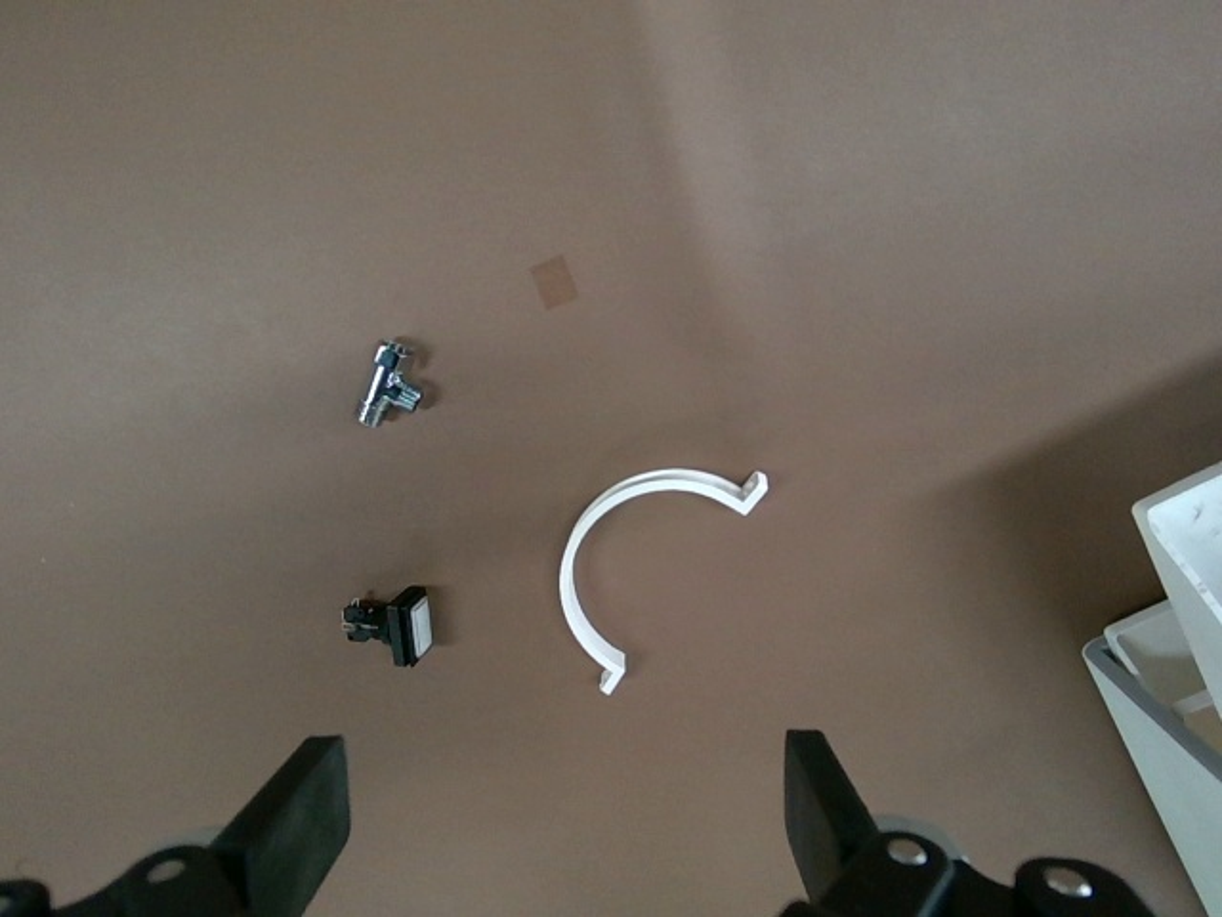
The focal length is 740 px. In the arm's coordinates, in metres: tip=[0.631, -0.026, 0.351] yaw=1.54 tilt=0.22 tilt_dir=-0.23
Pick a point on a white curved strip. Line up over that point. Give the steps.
White curved strip: at (673, 478)
Spot straight below the gripper: (623, 400)
Offset right in the image ≈ 0.034 m
Offset up in the image ≈ -0.054 m
Image right, in the arm's axes = (cos(yaw), sin(yaw)) = (cos(1.54), sin(1.54)) = (0.031, 1.000)
Image up, in the arm's axes = (-sin(yaw), cos(yaw)) = (-1.000, 0.031)
Move = offset right × image right + offset up × image up = 0.034 × (0.031, 1.000) + (-0.054) × (-1.000, 0.031) = (0.055, 0.032) m
Goal = tip + move = (0.631, -0.026) + (0.055, 0.032) = (0.686, 0.006) m
Distance to move = √(0.055² + 0.032²) = 0.064 m
Already lined up (within 0.02 m)? 0.064 ≥ 0.02, so no
